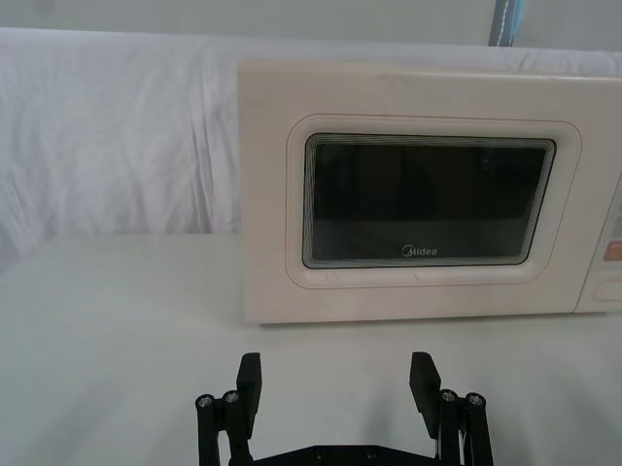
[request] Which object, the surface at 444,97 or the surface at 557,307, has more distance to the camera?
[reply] The surface at 557,307.
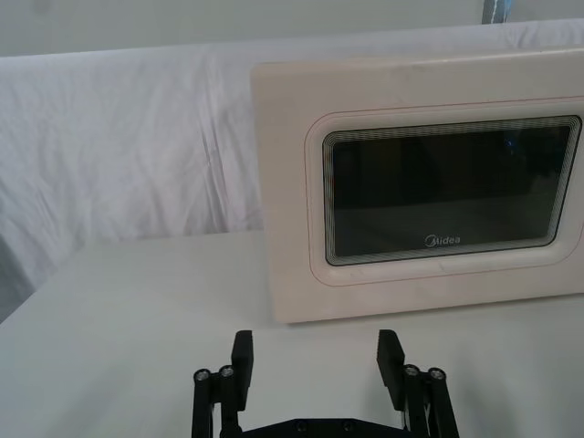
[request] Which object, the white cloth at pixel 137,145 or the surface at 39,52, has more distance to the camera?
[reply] The surface at 39,52.
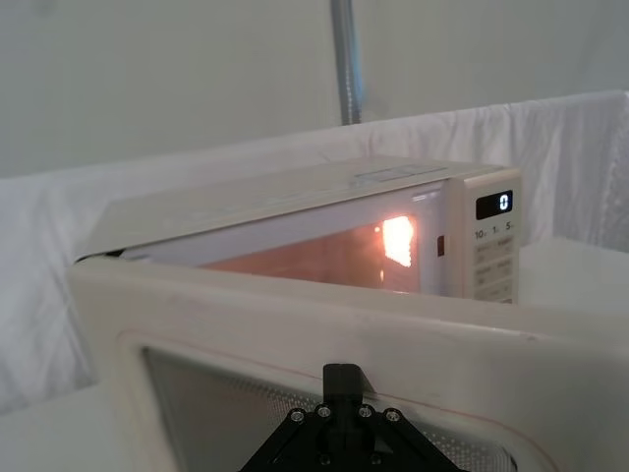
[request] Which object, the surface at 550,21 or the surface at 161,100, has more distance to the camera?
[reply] The surface at 550,21.
